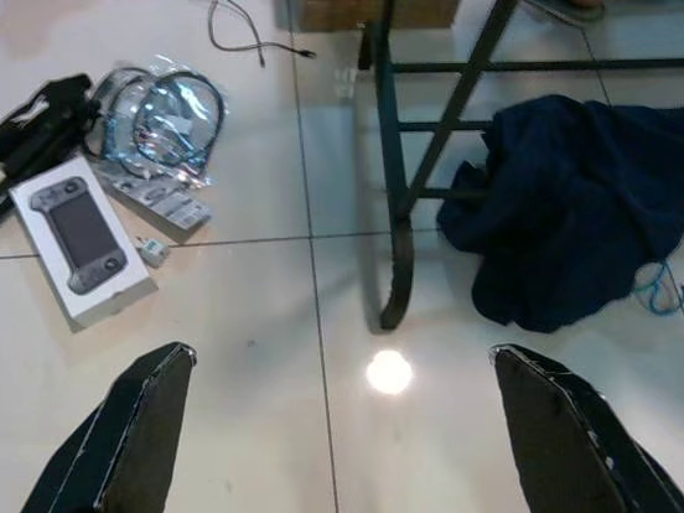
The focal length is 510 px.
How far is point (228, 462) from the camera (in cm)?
70.0
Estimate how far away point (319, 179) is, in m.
0.854
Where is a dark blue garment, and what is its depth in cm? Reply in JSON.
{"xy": [595, 185], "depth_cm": 71.3}
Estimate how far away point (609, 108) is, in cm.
73.9
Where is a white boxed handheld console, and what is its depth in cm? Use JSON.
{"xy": [97, 271], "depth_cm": 72.8}
